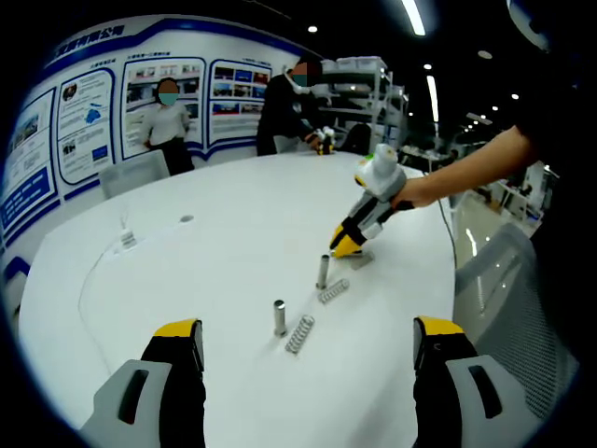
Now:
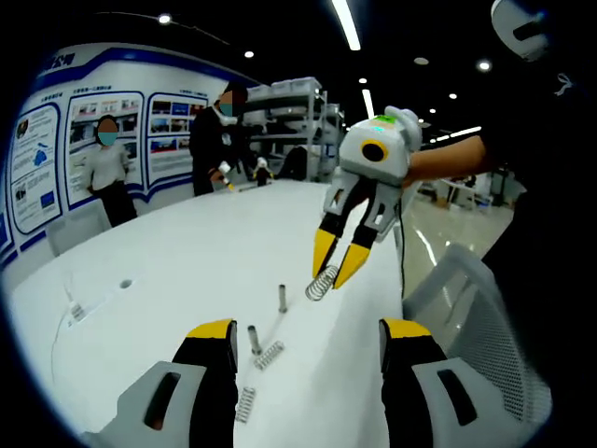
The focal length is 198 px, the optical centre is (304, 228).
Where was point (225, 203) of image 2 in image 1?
[289, 164]
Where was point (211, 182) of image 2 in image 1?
[275, 145]
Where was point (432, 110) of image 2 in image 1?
[494, 108]
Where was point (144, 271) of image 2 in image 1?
[207, 210]
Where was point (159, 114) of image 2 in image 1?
[221, 79]
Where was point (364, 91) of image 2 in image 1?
[428, 78]
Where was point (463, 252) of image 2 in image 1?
[514, 230]
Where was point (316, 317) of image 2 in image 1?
[379, 267]
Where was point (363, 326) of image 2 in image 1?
[420, 283]
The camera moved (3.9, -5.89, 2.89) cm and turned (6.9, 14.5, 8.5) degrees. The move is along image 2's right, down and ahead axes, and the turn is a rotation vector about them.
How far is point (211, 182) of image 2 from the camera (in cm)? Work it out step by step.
Match in image 1: (275, 145)
Lens distortion: too large to triangulate
Depth by eye ≈ 137.2 cm
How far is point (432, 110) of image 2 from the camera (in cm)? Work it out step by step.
Match in image 1: (494, 108)
Lens distortion: too large to triangulate
Depth by eye ≈ 350.5 cm
